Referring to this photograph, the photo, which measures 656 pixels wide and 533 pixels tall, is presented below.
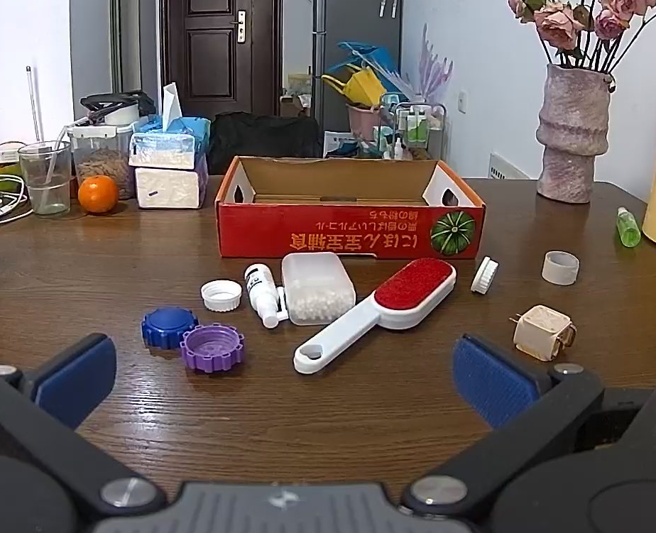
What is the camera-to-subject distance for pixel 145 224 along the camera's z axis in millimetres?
730

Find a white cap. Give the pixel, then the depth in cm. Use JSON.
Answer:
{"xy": [220, 295], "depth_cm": 54.4}

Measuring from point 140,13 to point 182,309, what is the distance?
4.287m

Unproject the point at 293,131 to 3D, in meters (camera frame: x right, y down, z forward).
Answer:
(-0.133, -0.530, 2.045)

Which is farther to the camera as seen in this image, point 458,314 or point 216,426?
point 458,314

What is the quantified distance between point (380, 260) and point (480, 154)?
59.62 inches

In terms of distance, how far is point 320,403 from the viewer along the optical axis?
41.4 centimetres

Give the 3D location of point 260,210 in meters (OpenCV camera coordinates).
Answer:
(-0.078, -0.065, 0.616)

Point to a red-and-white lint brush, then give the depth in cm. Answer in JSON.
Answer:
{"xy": [378, 313], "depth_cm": 50.5}

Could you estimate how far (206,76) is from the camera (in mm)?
4782

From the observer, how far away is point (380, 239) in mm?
643

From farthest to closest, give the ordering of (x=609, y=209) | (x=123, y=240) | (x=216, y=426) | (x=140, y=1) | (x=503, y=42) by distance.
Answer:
(x=140, y=1) > (x=503, y=42) > (x=609, y=209) > (x=123, y=240) > (x=216, y=426)

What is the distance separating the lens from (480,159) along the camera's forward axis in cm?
200.6

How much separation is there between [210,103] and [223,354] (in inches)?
192.13

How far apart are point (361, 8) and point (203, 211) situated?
2797 millimetres

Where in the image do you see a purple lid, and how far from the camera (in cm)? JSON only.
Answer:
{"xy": [213, 348], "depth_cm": 46.1}

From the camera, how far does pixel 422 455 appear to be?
14.33 inches

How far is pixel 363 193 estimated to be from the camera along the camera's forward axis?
0.851 m

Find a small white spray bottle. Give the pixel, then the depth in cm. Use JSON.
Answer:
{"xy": [265, 295], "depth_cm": 51.6}

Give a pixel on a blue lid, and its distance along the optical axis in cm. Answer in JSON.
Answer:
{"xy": [169, 327], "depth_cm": 46.8}

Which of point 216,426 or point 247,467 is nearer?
point 247,467

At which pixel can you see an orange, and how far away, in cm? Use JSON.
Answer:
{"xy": [98, 194], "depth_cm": 74.1}

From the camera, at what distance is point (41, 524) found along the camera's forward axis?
0.050 m
